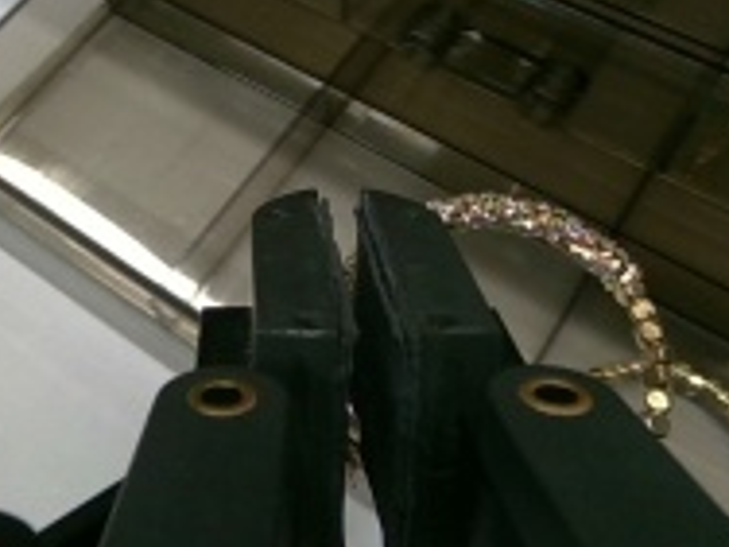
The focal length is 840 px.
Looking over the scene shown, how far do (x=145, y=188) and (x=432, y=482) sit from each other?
143 mm

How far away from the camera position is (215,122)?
0.213m

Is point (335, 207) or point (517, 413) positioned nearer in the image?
point (517, 413)

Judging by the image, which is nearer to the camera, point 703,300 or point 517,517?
point 517,517

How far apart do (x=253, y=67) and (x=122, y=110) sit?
0.037m

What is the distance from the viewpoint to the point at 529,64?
0.156 m

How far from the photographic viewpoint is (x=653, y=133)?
15.8 cm

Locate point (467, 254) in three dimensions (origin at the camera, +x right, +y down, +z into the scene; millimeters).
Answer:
(23, -5, 199)

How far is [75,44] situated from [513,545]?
0.641 feet

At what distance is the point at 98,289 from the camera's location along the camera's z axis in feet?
0.630

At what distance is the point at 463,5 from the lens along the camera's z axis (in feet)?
0.514

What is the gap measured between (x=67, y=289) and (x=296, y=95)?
0.074 meters

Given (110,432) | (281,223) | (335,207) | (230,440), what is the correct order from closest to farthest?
1. (230,440)
2. (281,223)
3. (110,432)
4. (335,207)

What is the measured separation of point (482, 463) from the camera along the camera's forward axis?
7.3cm

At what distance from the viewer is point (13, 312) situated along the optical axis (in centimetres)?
18.9

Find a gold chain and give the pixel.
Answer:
[637,285]

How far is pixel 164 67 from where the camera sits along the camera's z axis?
8.68 inches

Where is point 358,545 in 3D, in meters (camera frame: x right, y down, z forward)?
(-0.002, 0.053, 0.170)
